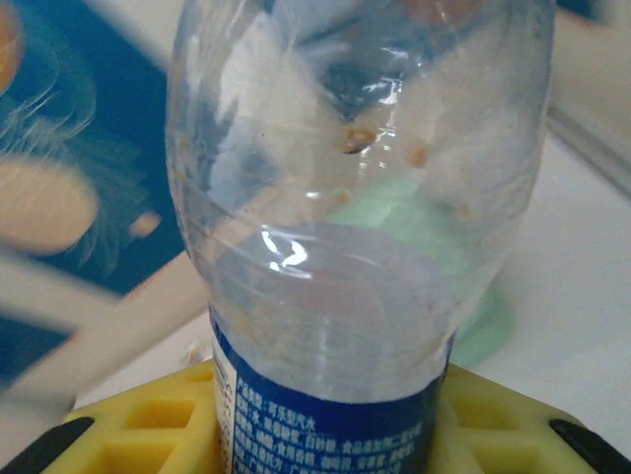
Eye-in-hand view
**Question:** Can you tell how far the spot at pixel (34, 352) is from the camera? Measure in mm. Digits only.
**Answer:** 782

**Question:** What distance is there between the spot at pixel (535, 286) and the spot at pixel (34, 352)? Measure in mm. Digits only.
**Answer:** 912

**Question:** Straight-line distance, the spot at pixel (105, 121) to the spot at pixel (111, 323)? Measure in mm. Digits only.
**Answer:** 451

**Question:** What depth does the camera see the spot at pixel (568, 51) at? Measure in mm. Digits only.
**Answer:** 486

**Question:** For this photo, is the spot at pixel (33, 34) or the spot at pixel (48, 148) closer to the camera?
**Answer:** spot at pixel (33, 34)

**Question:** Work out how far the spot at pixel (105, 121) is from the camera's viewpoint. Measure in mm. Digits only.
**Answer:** 498

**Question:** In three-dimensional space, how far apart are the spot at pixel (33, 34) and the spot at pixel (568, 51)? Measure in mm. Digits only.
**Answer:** 629

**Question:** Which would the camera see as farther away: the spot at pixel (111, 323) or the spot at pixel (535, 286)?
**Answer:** spot at pixel (111, 323)

